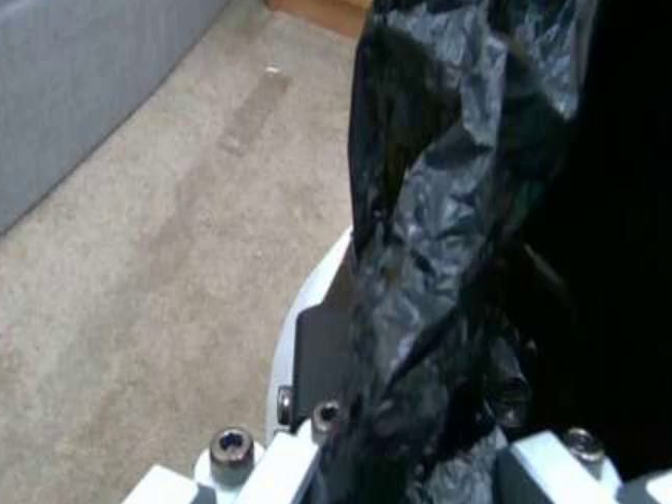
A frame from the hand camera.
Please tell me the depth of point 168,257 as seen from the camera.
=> 581 mm
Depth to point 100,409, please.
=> 453 mm
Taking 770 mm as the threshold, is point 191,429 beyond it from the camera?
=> no
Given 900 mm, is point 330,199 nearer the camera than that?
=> yes
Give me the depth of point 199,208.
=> 641 mm
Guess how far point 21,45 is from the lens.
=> 525 mm
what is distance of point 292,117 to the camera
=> 808 mm
